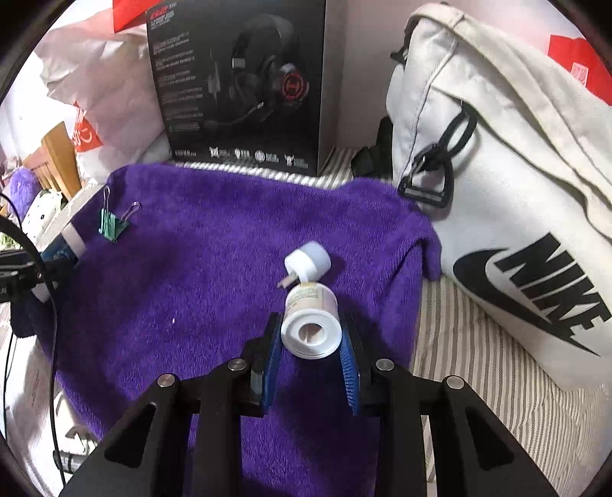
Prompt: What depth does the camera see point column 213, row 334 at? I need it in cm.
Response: It's 13.1 cm away.

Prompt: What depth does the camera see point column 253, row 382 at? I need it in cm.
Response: It's 6.9 cm away.

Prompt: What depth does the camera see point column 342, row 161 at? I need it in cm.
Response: It's 26.9 cm away.

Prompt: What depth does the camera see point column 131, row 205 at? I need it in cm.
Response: It's 20.4 cm away.

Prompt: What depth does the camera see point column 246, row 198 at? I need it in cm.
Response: It's 18.1 cm away.

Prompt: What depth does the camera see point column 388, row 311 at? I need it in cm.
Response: It's 12.6 cm away.

